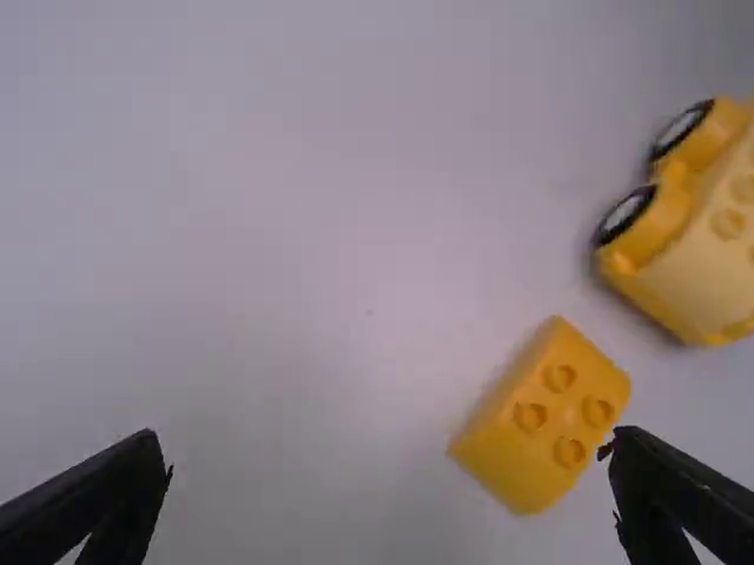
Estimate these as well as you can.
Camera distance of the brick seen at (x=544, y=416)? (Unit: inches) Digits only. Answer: 6
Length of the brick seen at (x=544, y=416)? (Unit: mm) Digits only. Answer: 60
